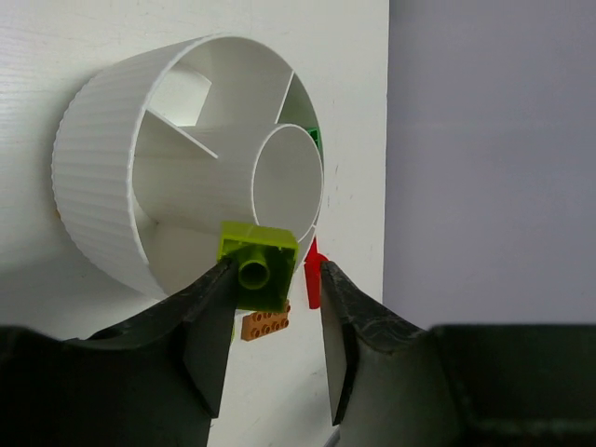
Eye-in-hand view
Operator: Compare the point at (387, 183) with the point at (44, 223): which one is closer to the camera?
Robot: the point at (44, 223)
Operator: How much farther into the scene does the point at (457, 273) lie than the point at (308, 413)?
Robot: 0.140 m
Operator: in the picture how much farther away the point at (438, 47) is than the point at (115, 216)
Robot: 0.417 m
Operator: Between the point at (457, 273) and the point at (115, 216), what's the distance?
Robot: 0.605 m
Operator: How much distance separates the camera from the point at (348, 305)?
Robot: 0.094 m
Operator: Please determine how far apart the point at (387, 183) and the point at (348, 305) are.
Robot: 0.594 m
